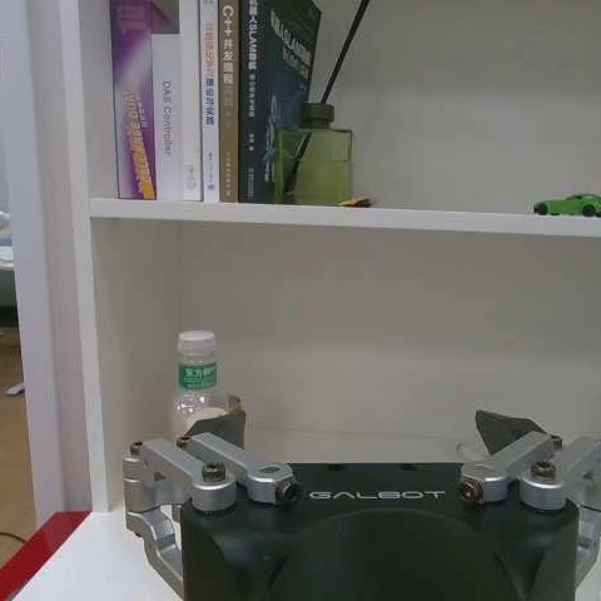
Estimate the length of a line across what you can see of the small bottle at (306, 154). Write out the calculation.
Physical span ≈ 8.6 cm
Opposite edges: (278, 154), (351, 154)
Span in the image = 351 − 278 = 73 px
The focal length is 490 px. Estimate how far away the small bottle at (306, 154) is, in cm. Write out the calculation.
Distance = focal length × physical span ÷ span in the image = 490 × 8.6 ÷ 73 = 57.7 cm
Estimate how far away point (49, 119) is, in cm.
71.5
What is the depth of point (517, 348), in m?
0.73
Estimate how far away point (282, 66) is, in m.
0.57
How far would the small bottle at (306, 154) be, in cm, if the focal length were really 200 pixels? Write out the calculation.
Distance = focal length × physical span ÷ span in the image = 200 × 8.6 ÷ 73 = 23.6 cm
